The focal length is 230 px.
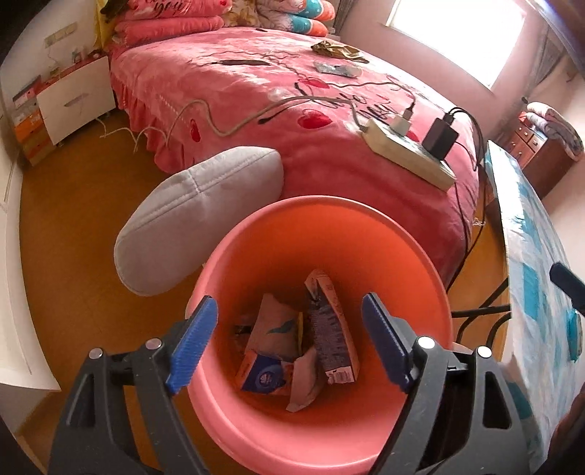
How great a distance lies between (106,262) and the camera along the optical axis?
22.15 inches

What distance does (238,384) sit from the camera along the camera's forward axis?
0.208 metres

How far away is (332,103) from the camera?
0.381 metres

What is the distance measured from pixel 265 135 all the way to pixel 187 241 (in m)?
0.210

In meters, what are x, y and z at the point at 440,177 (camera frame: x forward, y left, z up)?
(0.282, -0.235, 0.096)

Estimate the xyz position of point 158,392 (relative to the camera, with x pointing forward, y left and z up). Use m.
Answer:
(0.046, 0.039, -0.046)

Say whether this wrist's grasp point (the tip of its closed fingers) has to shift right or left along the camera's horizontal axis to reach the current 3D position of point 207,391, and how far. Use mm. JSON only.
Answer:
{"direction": "left", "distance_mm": 44}

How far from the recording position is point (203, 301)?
0.346 feet

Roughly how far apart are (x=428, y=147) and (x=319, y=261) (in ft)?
0.951

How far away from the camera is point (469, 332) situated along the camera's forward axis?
71.8cm

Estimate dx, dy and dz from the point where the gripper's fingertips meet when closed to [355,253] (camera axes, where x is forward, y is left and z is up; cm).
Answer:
(8.8, -6.7, 2.0)

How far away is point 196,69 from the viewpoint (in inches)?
16.36

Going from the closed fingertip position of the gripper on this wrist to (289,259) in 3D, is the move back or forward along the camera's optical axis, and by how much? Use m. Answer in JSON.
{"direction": "forward", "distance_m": 0.090}

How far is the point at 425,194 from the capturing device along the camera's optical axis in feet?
0.885

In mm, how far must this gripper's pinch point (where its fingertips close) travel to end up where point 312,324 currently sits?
118

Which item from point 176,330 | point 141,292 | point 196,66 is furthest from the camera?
point 196,66

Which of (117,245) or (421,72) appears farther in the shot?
(421,72)

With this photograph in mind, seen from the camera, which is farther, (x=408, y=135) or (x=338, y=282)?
(x=408, y=135)

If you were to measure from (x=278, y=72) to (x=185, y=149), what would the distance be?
31.1 centimetres

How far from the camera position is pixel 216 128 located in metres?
0.377

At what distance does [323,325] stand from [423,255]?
0.410 ft

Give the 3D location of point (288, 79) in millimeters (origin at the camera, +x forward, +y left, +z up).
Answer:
(431, 2, 375)

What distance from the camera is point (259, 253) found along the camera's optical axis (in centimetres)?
18.1

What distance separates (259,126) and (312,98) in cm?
11.0

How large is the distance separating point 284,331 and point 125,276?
0.194 m

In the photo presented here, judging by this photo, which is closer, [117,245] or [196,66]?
[117,245]

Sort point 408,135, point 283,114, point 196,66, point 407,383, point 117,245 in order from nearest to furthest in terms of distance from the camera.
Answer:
1. point 407,383
2. point 117,245
3. point 283,114
4. point 408,135
5. point 196,66
